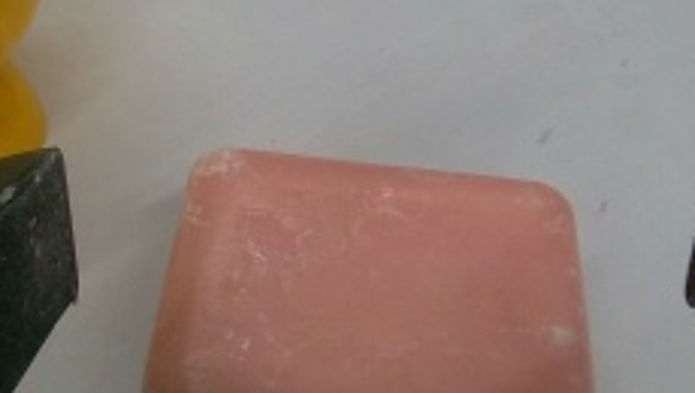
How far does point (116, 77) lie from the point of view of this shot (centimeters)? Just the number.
16.7
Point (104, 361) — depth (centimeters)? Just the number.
13.5
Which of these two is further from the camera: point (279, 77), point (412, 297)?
point (279, 77)
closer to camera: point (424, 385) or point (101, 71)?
point (424, 385)
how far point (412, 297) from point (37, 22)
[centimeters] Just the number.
13.0
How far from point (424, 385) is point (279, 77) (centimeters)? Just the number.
9.2
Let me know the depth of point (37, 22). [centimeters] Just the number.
17.3
